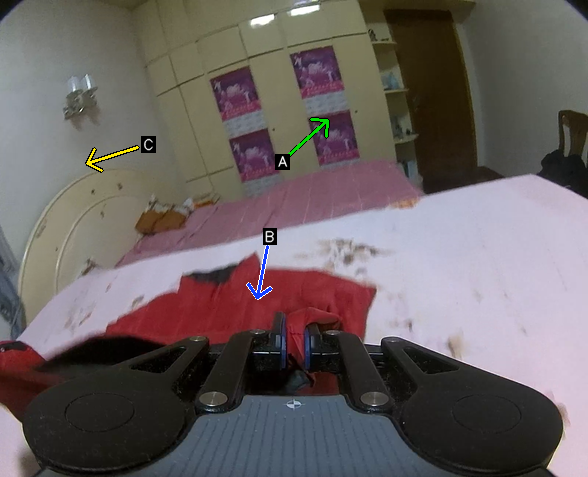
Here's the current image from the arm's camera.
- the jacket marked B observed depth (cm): 49
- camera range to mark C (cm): 137
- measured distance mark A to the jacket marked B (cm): 218
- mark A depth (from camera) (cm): 222
